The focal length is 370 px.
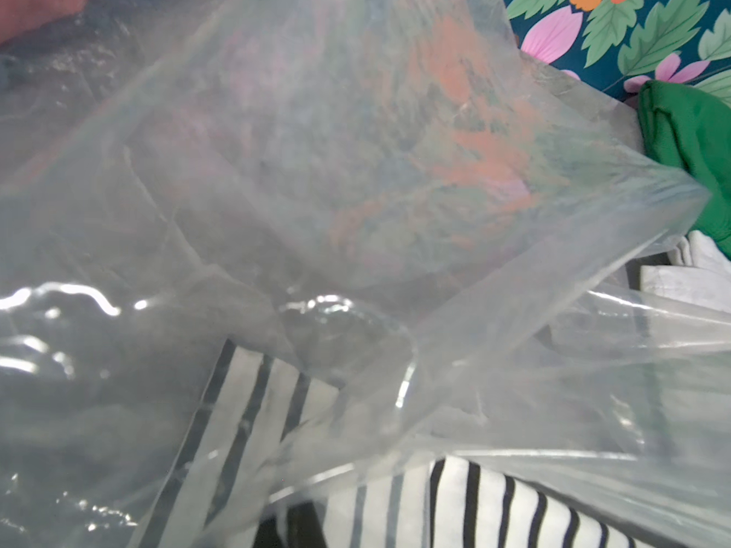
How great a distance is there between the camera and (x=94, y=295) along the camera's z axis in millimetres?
136

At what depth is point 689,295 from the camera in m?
0.282

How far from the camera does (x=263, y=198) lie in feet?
0.620

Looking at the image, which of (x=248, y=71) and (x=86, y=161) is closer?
(x=86, y=161)

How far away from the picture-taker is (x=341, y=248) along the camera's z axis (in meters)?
0.199

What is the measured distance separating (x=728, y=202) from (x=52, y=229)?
1.484ft

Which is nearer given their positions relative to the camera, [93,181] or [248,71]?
[93,181]

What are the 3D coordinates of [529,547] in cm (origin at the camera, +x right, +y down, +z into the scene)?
(6.1, 9.9, 15.0)

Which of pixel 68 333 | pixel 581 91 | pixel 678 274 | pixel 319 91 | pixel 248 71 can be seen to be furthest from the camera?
pixel 581 91

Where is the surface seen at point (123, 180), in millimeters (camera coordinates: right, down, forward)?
(-116, -42, 158)

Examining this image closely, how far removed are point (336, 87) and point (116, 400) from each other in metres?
0.213

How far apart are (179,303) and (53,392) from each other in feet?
0.185

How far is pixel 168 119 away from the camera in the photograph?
0.593ft

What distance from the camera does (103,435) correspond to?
121 millimetres

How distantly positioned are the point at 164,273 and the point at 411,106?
20.2cm

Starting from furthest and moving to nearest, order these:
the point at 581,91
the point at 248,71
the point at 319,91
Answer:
the point at 581,91, the point at 319,91, the point at 248,71

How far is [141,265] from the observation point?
14.9 cm

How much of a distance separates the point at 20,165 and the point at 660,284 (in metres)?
0.375

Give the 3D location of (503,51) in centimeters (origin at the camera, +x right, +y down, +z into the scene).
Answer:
(11.5, -18.2, 36.1)

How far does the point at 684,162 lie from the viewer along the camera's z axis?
0.357 metres

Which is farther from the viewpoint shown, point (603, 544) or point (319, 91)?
point (319, 91)

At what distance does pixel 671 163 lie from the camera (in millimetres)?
355

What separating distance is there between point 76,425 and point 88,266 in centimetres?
6.1
